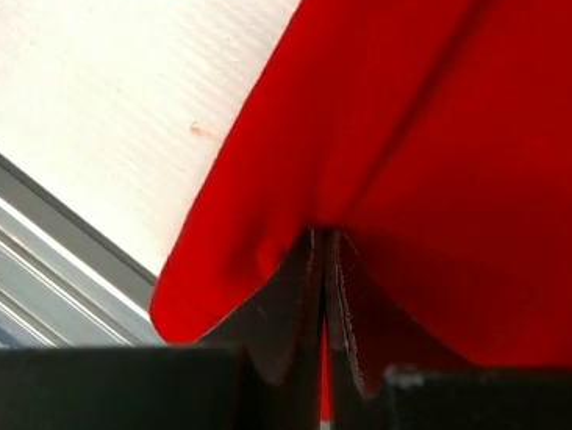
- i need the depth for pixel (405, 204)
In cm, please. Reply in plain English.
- The distance from the camera to pixel (405, 204) is 13.4 centimeters.
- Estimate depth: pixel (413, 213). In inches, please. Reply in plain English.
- In this image, the depth of pixel (413, 213) is roughly 5.3 inches.
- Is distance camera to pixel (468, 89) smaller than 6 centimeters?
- Nope
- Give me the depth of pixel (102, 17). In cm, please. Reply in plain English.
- Measured from the camera, pixel (102, 17) is 14.7 centimeters away.
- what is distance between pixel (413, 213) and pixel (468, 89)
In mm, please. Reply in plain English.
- From pixel (413, 213) to pixel (468, 89) it is 31 millimeters.
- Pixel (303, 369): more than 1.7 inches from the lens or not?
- Yep
